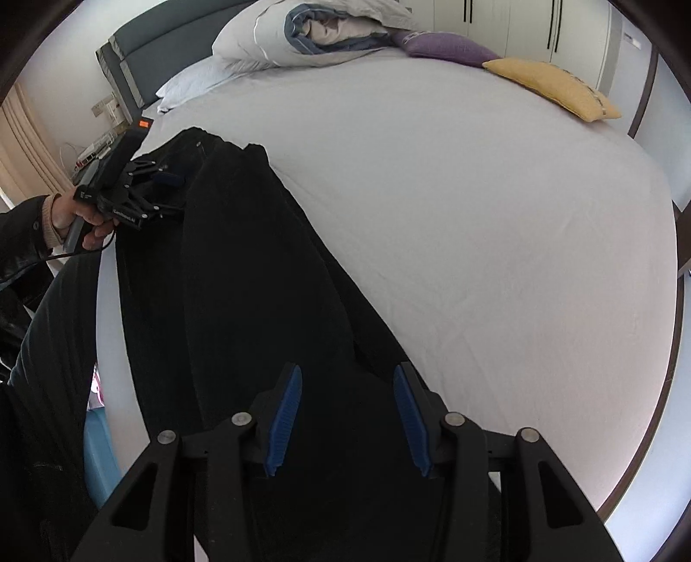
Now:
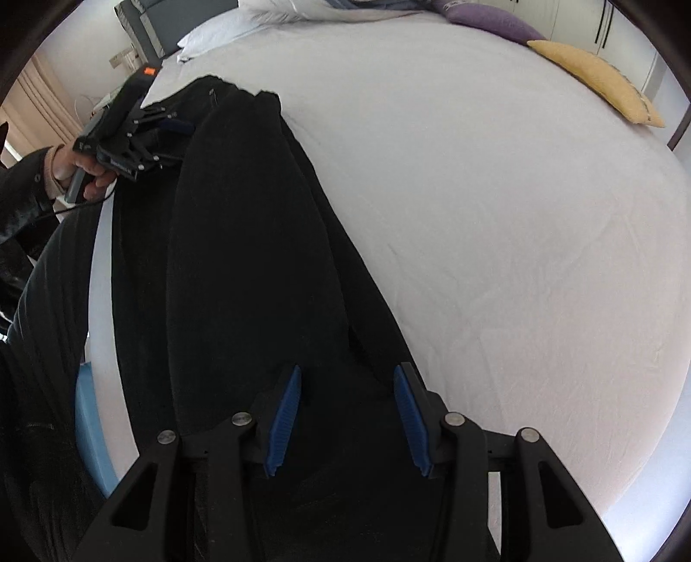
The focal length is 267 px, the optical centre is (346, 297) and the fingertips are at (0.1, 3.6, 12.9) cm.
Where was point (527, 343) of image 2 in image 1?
[508, 337]
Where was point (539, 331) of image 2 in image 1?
[518, 326]
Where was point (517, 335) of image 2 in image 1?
[498, 332]
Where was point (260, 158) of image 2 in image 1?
[260, 204]
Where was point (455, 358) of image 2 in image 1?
[446, 357]
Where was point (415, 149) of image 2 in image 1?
[391, 185]
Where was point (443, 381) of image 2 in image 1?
[439, 377]
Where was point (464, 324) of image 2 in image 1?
[449, 327]
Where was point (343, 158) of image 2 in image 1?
[330, 201]
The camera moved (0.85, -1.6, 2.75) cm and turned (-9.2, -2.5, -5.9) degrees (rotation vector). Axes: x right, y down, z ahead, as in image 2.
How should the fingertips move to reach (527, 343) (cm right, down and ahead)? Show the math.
Match in image 1: (508, 337)
Lens distortion: large, but it mostly cancels out here
With the camera's turn undone = (508, 337) rotated by (9.2, 2.5, 5.9) degrees = (519, 312)
Shift in y = 312 - 343 = -31 px
Pixels from centre = 312 - 297 = 15 px
Depth = (focal length * move down - pixels from centre * move ahead) / shift = (267 * (-1.6) - 15 * 2.75) / (-31) = (-427.2 - 41.25) / (-31) = -468.45 / (-31) = 15.1 cm
Right of the camera ≈ 12.5 cm
Down from the camera ≈ 3.1 cm
From the fingertips = (right, down, depth) - fingertips = (12.5, 3.1, 15.1) - (0.1, 3.6, 12.9) = (12.4, -0.5, 2.2) cm
Between the fingers? no
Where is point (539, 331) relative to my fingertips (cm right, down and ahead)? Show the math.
Match in image 1: (518, 326)
Lens distortion: large, but it mostly cancels out here
With the camera's turn undone = (518, 326) rotated by (9.2, 2.5, 5.9) degrees = (531, 302)
Shift in y = 302 - 331 = -29 px
Pixels from centre = 302 - 297 = 5 px
Depth = (focal length * move down - pixels from centre * move ahead) / shift = (267 * (-1.6) - 5 * 2.75) / (-29) = (-427.2 - 13.75) / (-29) = -440.95 / (-29) = 15.2 cm
Right of the camera ≈ 13.8 cm
Down from the camera ≈ 2.4 cm
From the fingertips = (right, down, depth) - fingertips = (13.8, 2.4, 15.2) - (0.1, 3.6, 12.9) = (13.7, -1.2, 2.3) cm
Between the fingers? no
